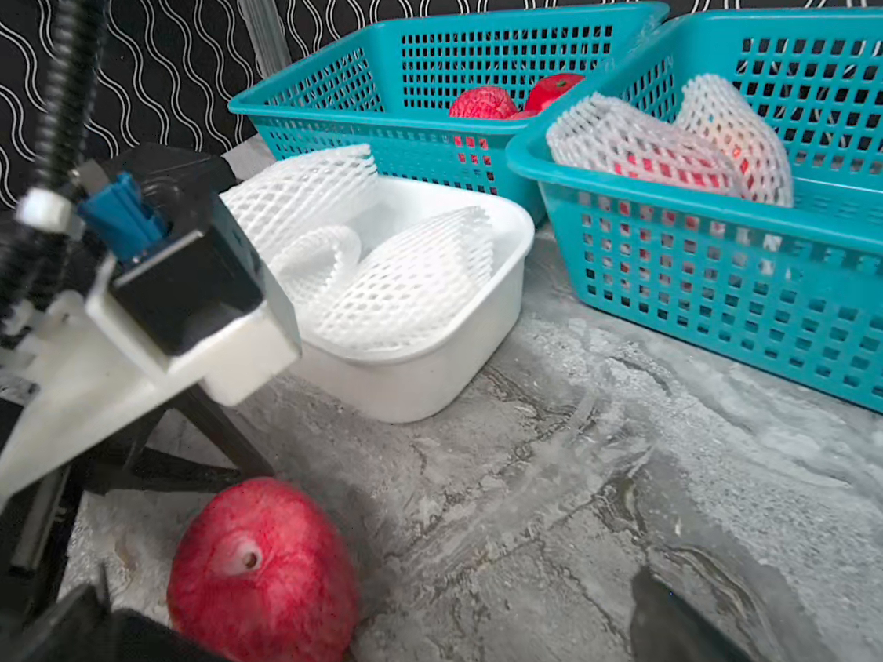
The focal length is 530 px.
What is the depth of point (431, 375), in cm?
28.3
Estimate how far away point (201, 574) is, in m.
0.20
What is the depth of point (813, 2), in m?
0.41
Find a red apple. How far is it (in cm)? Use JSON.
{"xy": [259, 578], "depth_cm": 19.4}
